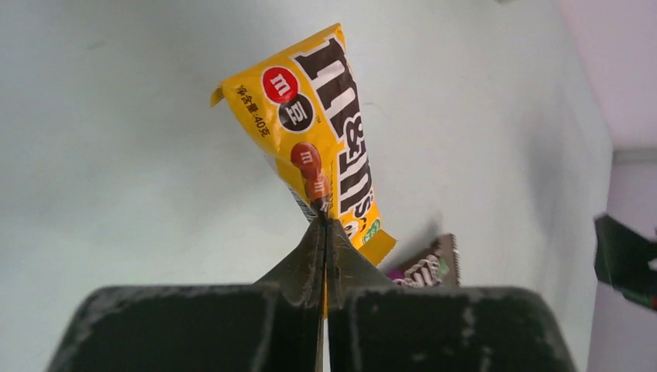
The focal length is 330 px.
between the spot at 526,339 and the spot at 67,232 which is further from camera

The spot at 67,232.

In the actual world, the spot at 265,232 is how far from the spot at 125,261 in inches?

About 3.0 inches.

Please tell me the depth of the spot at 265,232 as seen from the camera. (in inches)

About 8.2 inches.

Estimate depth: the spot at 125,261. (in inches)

About 6.3 inches.

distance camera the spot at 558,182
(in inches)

About 21.7 inches.

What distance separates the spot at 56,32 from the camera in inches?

About 5.7 inches.

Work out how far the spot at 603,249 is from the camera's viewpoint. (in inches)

About 14.3 inches.

